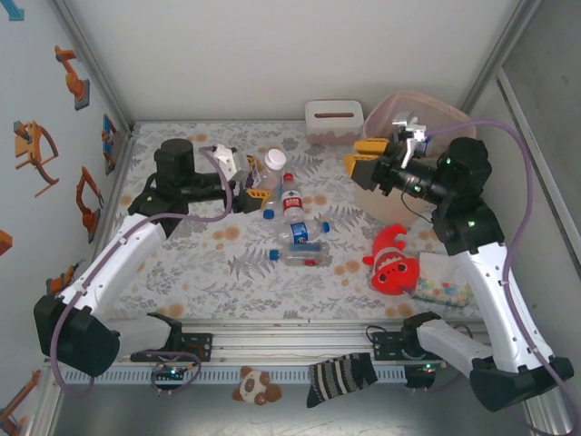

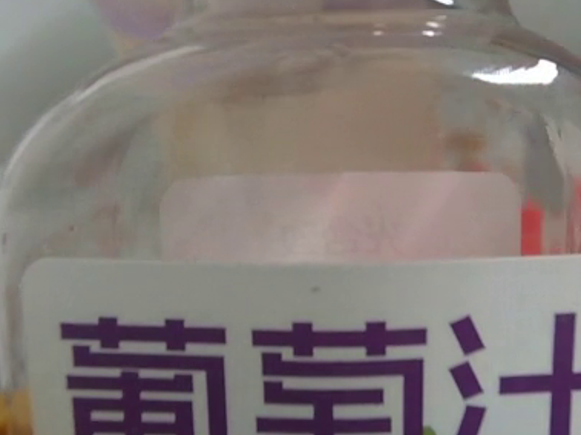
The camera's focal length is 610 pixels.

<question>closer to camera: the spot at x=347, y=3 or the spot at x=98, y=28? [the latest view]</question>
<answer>spot at x=347, y=3</answer>
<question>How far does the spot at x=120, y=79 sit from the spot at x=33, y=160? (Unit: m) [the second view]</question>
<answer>0.012</answer>
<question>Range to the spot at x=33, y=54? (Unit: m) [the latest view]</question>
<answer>0.746</answer>
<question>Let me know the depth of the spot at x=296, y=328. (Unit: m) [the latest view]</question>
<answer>0.051</answer>
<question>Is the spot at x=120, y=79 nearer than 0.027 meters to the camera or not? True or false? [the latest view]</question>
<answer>false</answer>
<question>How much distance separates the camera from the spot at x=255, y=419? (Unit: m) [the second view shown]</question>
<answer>0.052</answer>
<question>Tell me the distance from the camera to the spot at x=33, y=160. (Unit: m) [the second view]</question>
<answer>0.064</answer>
